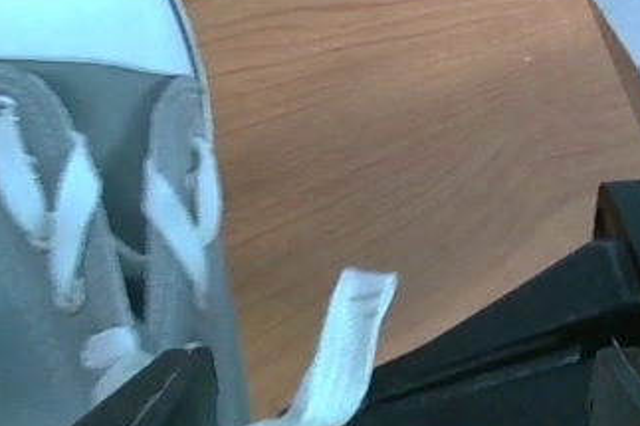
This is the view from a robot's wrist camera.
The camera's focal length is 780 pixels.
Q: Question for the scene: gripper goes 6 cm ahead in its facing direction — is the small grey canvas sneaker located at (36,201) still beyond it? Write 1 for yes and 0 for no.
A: 1
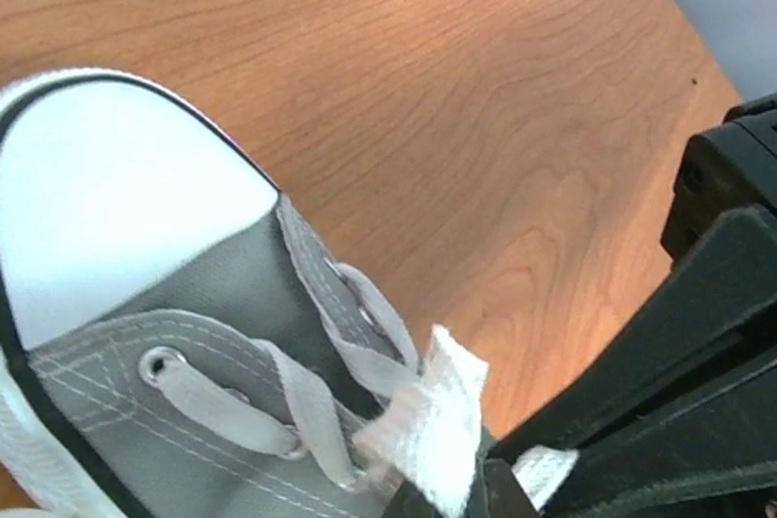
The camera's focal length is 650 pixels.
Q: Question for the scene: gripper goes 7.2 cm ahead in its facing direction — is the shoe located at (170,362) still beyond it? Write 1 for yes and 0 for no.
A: 0
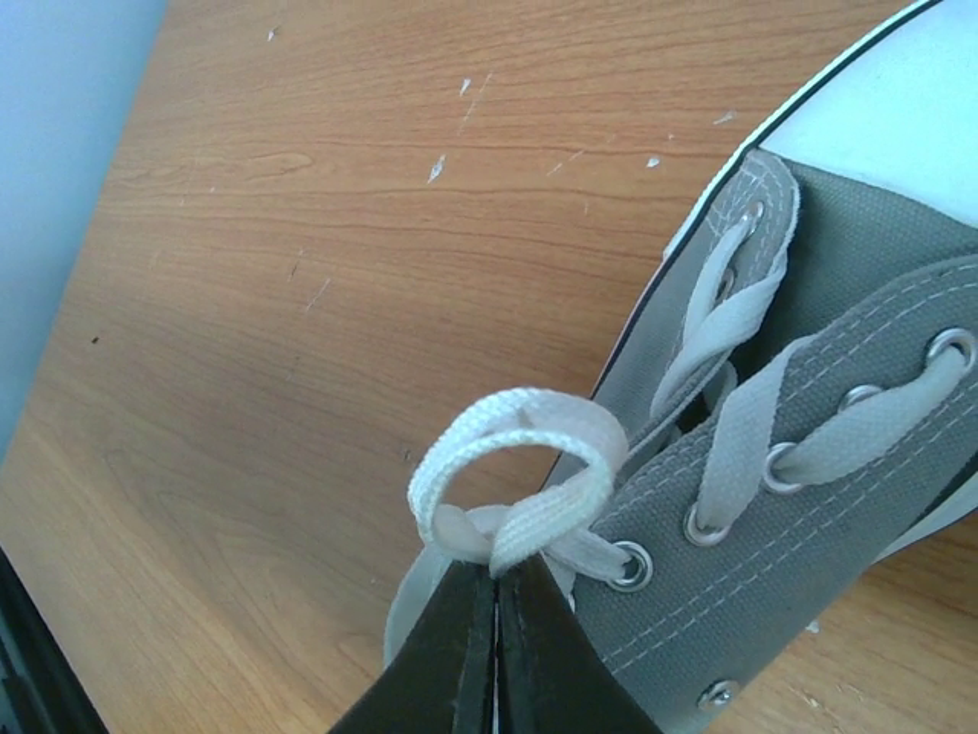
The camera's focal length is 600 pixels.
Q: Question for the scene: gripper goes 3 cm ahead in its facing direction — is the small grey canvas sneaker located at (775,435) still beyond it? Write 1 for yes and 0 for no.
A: 0
